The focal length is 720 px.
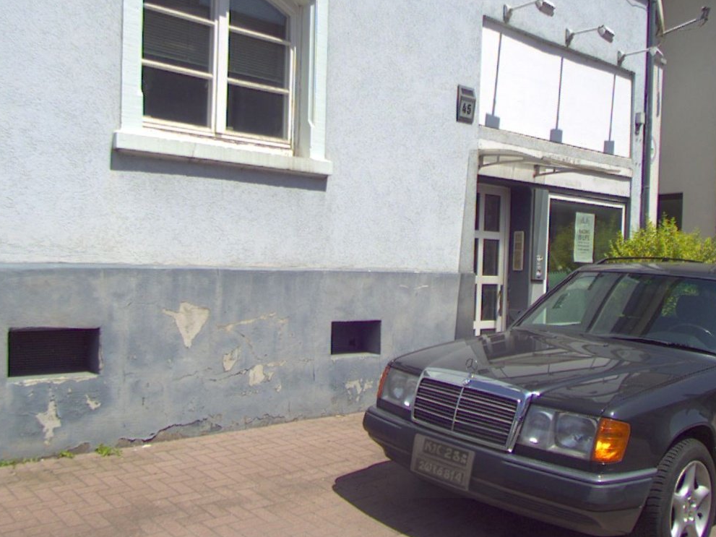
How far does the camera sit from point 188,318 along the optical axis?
526cm

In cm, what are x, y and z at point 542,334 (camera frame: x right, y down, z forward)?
(115, 40, 455)

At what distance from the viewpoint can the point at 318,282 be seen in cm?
609

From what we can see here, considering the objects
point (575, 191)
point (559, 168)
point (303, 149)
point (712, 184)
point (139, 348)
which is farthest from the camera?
point (712, 184)

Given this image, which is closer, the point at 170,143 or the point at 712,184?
the point at 170,143

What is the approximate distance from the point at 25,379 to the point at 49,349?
378mm

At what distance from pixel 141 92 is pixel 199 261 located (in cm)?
125

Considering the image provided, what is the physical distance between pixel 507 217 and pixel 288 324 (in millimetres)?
3618

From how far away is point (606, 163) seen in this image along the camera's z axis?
30.0 ft

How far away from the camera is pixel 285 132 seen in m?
6.17

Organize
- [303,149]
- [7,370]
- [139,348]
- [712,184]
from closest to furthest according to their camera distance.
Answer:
[7,370]
[139,348]
[303,149]
[712,184]

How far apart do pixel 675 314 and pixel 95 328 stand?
5.00m

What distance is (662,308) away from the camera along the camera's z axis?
6.58 m

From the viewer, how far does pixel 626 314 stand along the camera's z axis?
5.77 metres

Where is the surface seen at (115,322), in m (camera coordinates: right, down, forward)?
(-1.68, 0.36, 4.87)

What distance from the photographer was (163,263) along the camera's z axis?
17.0 ft

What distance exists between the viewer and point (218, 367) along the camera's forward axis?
5.41m

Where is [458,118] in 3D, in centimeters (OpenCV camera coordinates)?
(100, -144, 727)

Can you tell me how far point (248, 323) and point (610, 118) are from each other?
231 inches

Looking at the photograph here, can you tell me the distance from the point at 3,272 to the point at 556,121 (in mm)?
6334

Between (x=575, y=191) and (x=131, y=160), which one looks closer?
(x=131, y=160)

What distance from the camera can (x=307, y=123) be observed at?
610 cm

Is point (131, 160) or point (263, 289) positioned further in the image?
point (263, 289)
